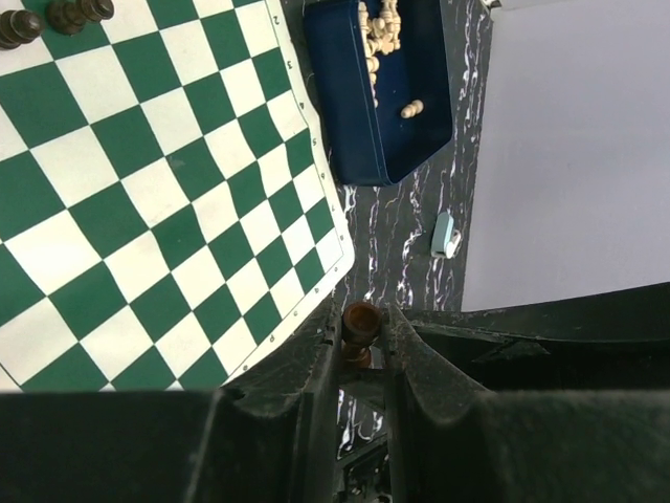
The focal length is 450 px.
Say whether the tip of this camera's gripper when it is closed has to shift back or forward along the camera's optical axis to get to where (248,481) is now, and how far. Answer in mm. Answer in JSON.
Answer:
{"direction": "back", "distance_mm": 104}

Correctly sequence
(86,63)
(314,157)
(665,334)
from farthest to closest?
(314,157)
(86,63)
(665,334)

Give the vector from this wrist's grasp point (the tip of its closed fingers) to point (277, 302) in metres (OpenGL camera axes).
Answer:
(-0.061, -0.029, -0.282)

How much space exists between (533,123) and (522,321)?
0.747 metres

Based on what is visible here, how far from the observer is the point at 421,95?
23.01 inches

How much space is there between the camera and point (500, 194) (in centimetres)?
81.9

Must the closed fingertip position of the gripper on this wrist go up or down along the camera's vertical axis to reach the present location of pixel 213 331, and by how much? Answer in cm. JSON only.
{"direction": "down", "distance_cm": 4.6}

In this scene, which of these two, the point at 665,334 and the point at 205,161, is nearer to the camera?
the point at 665,334

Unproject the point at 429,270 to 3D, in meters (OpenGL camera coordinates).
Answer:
(0.149, -0.030, -0.699)

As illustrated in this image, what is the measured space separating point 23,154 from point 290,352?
23.7 centimetres

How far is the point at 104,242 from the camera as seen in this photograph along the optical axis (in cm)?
29.6

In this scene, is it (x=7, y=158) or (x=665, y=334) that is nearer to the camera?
(x=665, y=334)

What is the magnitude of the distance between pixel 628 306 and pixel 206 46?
12.69 inches

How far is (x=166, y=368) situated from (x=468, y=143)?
0.630m

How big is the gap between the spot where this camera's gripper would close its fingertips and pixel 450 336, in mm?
34

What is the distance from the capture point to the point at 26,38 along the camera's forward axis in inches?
8.98

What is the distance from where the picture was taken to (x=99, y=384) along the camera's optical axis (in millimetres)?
303

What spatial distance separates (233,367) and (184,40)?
0.258 m

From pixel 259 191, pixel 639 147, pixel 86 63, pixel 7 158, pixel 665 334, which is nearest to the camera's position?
pixel 665 334

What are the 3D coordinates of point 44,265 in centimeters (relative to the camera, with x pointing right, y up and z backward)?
(-16.6, -0.8, -27.0)

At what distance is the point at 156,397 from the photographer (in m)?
0.034

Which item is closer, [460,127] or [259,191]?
[259,191]

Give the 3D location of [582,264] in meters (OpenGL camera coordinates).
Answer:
(0.419, -0.022, -0.734)

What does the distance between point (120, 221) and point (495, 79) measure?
75.9 centimetres

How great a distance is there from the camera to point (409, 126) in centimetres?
59.4

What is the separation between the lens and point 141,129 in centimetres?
30.8

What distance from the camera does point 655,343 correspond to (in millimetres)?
145
